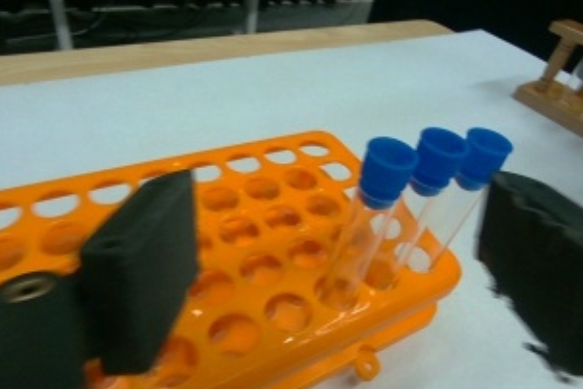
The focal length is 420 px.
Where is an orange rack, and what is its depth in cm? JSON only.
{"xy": [258, 341], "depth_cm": 14.9}
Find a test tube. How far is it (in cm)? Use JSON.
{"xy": [389, 162], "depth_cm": 13.0}
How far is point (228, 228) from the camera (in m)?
0.190
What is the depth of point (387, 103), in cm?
40.5
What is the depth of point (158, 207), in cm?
7.9
